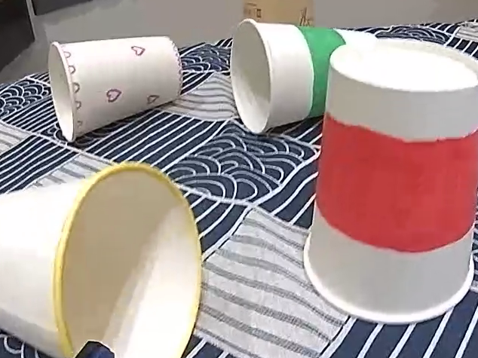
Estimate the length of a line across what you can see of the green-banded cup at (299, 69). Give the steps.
Physical span ~ 6.2 cm
Edge pixels: (293, 123), (305, 26)
Apparent span = sqrt((305 - 293)**2 + (123 - 26)**2) = 98 px
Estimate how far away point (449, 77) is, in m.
0.136
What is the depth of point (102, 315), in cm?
14.9
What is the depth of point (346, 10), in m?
1.022
